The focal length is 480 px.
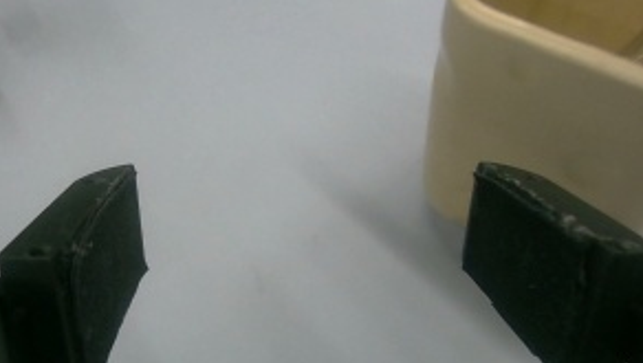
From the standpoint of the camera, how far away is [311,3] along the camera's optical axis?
332 millimetres

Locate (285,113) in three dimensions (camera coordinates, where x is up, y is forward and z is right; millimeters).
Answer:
(39, 276, -22)

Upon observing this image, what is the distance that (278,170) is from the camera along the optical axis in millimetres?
253

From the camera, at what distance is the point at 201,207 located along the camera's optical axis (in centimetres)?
24.4

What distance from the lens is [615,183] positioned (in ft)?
0.472

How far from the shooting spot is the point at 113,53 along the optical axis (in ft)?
1.065

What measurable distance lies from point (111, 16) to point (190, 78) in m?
0.105

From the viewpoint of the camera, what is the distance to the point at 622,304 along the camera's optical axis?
0.076 meters

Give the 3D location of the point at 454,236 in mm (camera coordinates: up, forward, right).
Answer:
(-25, 221, 59)

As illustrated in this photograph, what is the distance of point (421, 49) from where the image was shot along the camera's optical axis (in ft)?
0.965

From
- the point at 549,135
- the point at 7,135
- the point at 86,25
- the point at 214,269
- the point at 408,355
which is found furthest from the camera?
the point at 86,25

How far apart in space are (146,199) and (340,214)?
0.345 ft

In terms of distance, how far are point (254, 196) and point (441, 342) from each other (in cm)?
11.2

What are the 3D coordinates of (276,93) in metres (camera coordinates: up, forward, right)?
(0.052, 0.286, -0.028)

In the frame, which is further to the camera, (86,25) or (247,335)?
(86,25)

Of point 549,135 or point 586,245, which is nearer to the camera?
point 586,245

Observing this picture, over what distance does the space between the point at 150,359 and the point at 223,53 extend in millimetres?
197

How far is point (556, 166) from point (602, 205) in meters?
0.019

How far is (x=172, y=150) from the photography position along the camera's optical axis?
0.882ft

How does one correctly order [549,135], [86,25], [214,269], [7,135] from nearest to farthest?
[549,135] → [214,269] → [7,135] → [86,25]

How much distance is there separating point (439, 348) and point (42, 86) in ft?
0.980

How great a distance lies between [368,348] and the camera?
19.5 cm

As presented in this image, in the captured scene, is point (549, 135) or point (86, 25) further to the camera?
point (86, 25)
